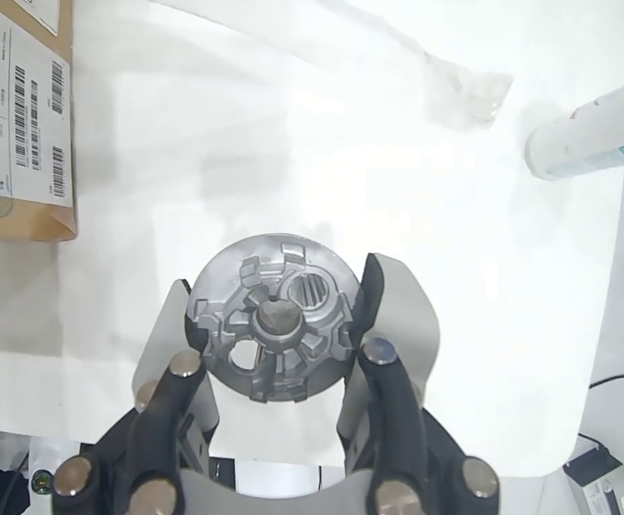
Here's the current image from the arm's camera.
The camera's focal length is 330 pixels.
distance from camera to point x=174, y=372	0.080 metres
dist point x=587, y=39 to the round grey cast-metal disc at pixel x=268, y=274	0.287 metres
the round grey cast-metal disc at pixel x=268, y=274 depth value	0.100 metres
point x=247, y=274 z-depth	0.100 metres
distance from camera to point x=350, y=37	0.222 metres
Distance (point x=247, y=274, point x=350, y=37)	0.202 metres
line length point x=458, y=265 to point x=174, y=372	0.208 metres
depth to point x=165, y=165	0.229 metres
